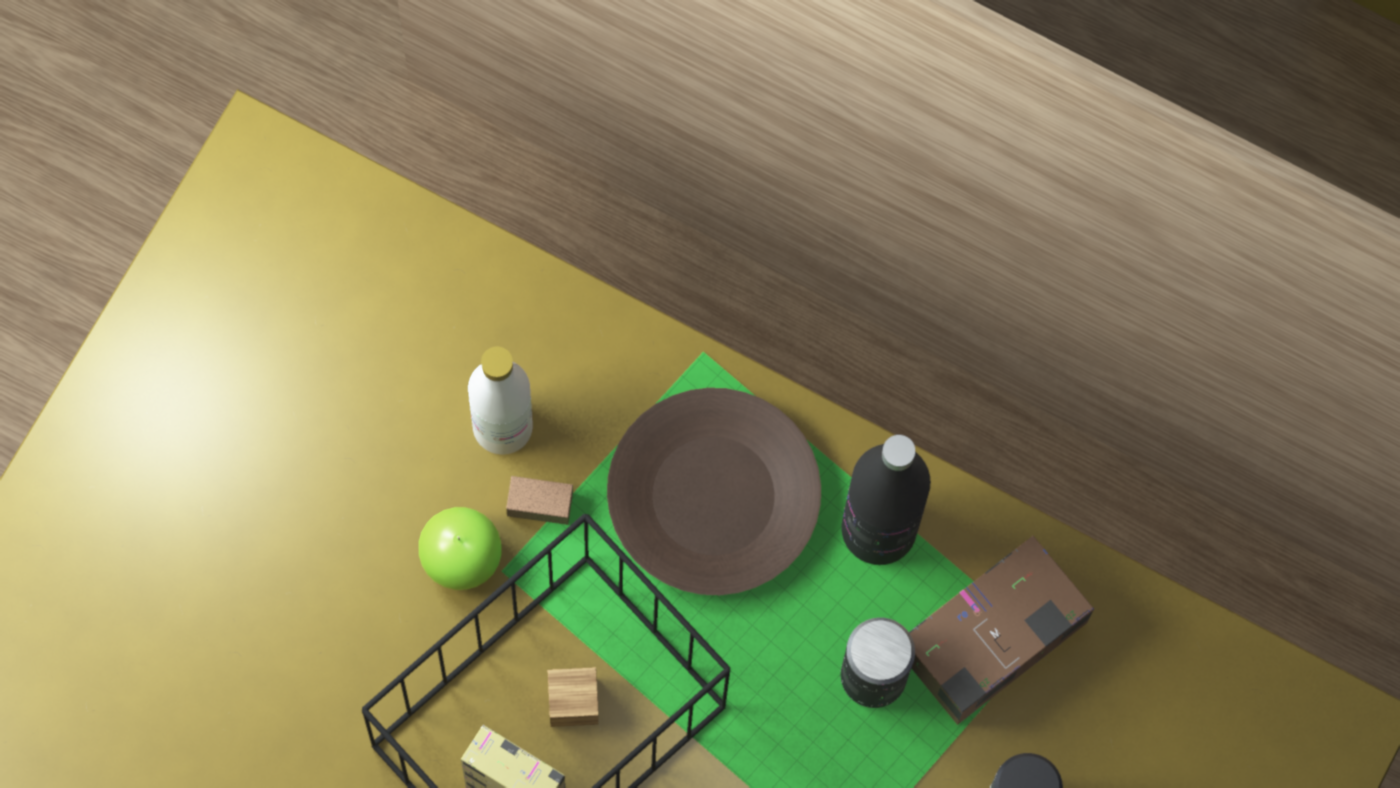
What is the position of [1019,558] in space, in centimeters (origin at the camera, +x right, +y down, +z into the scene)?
(31.4, 16.2, 418.0)

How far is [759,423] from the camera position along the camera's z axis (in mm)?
4264

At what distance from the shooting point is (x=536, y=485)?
166.30 inches

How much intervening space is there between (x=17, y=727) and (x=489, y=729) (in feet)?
1.627

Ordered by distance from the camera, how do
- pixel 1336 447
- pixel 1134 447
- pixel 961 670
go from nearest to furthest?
pixel 961 670 → pixel 1336 447 → pixel 1134 447

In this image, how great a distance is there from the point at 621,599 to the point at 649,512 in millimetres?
93

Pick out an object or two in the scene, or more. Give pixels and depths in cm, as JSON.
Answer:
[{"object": "bottle", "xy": [885, 502], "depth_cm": 404.3}]

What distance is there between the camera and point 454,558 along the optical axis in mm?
4163

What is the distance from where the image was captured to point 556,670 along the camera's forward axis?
4.158 m

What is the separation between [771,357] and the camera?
5.059m

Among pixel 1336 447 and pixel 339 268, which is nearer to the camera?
pixel 339 268

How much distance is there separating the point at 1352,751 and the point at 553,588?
31.72 inches

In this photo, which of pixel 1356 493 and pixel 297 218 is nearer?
pixel 297 218

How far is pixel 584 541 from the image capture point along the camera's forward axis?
4.163 m

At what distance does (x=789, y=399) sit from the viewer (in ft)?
14.070

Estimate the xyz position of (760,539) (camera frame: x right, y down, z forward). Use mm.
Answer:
(60, 145, 4241)

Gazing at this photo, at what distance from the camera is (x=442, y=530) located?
417.0 centimetres

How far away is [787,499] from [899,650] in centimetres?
23.4
